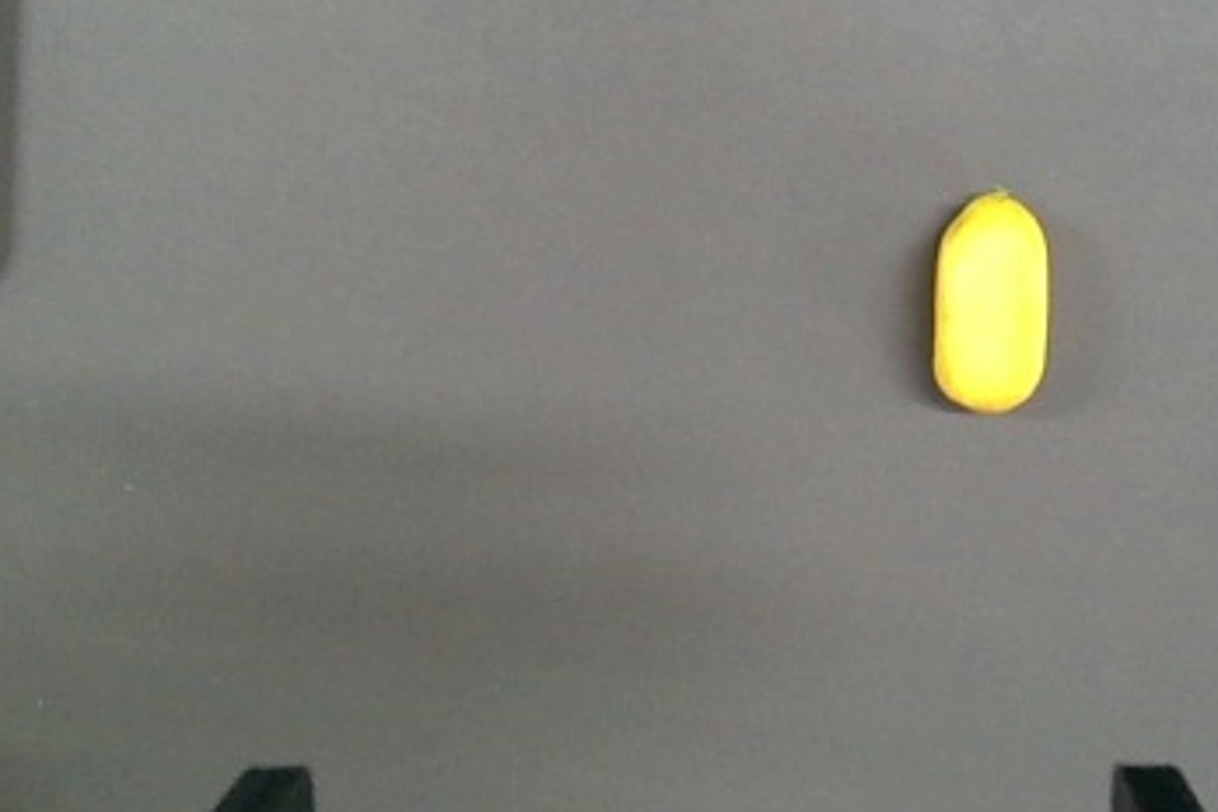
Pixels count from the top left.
Sliding the camera sideways to get the yellow lemon out of the shot quickest, which way should it move, right or left?
A. right
B. left
B.
Which side edge of the frame is the yellow lemon farthest from: left or right?
A. left
B. right
A.
